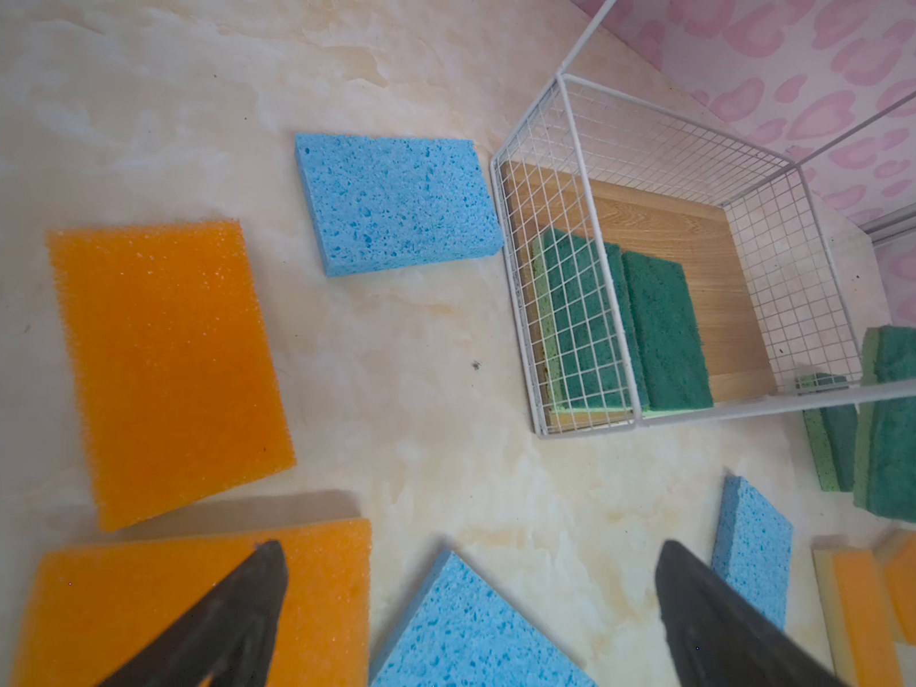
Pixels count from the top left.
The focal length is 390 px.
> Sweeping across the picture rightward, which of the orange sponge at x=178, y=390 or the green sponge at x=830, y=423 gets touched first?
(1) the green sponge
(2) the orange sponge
(2) the orange sponge
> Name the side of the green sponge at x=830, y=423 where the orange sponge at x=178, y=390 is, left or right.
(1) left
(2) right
(1) left
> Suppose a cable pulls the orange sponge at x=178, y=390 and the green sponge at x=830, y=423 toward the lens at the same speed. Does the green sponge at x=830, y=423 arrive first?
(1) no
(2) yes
(1) no
